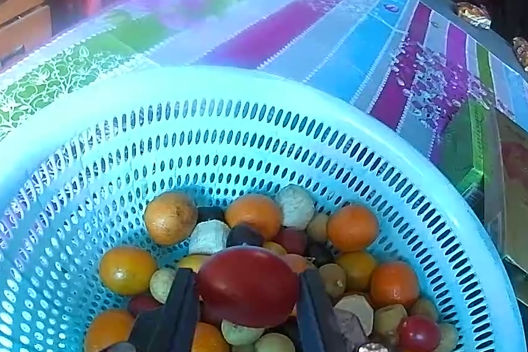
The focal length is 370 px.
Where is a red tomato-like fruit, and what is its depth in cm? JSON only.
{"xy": [246, 284], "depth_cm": 10.6}
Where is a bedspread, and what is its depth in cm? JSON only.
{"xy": [296, 9], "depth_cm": 57.5}
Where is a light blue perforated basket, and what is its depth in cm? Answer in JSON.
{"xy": [15, 290], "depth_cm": 16.8}
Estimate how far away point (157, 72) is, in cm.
23.0
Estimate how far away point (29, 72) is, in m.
0.336
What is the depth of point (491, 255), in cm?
22.6
